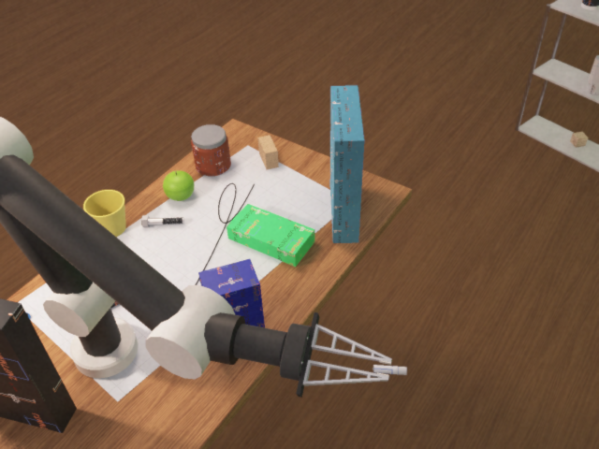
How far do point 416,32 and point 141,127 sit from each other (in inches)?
67.45

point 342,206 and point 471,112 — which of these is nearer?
point 342,206

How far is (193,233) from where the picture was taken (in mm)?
1444

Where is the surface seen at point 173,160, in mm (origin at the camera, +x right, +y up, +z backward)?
(-582, 297, -2966)

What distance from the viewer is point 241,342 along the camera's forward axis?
883 mm

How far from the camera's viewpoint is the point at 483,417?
2.010 metres

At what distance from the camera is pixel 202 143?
4.972 feet

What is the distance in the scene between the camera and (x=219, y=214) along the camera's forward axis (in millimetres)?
1481

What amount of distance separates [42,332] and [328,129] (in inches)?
81.35

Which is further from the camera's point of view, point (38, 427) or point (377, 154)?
point (377, 154)

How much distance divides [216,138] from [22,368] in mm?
736

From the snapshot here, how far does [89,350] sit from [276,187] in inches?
23.45

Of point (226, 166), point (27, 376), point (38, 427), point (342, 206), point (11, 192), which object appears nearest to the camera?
point (11, 192)

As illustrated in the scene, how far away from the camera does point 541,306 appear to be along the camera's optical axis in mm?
2313

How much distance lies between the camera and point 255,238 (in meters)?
1.374

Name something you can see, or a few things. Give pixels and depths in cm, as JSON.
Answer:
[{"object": "box", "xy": [268, 152], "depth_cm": 156.0}]

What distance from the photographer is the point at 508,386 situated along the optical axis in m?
2.085

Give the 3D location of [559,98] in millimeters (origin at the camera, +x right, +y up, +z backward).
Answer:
(1312, 636, -3239)
